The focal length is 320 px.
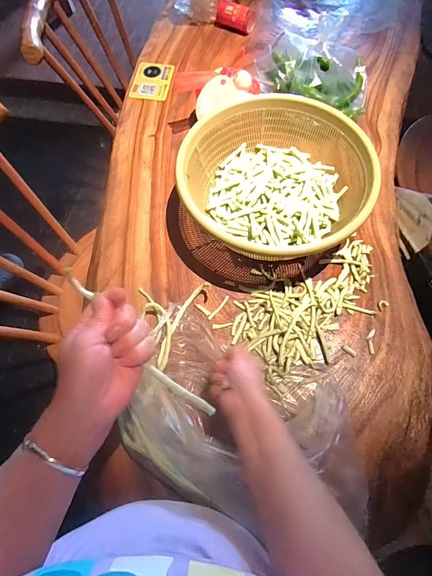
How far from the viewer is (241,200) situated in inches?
23.29

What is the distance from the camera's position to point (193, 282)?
0.577 meters

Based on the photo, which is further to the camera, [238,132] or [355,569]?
[238,132]

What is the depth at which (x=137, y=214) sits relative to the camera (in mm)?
629

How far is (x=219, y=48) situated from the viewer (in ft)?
2.743

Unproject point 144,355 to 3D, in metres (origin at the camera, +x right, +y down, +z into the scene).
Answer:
(-0.065, 0.062, 0.290)

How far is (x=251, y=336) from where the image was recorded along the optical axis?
527 millimetres

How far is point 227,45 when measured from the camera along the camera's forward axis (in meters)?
0.841

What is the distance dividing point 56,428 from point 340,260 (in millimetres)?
503

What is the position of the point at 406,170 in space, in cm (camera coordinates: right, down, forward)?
(60.6, -37.3, 101.4)

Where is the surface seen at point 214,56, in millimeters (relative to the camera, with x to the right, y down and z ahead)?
(-3, -593, 821)

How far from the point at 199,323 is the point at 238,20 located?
81.9 centimetres

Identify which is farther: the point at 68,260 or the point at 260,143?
the point at 68,260

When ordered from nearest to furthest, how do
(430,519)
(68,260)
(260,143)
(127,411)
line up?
(127,411), (430,519), (260,143), (68,260)

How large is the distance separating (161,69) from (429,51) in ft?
7.199

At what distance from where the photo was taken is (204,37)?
2.812 ft

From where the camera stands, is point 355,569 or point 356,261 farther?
point 356,261

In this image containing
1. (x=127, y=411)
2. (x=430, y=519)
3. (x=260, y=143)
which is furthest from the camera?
(x=260, y=143)

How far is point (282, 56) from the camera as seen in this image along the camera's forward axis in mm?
658

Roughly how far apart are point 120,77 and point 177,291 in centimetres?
91.6

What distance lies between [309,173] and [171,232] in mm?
284

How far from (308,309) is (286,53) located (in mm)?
525

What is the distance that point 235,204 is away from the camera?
0.594 meters
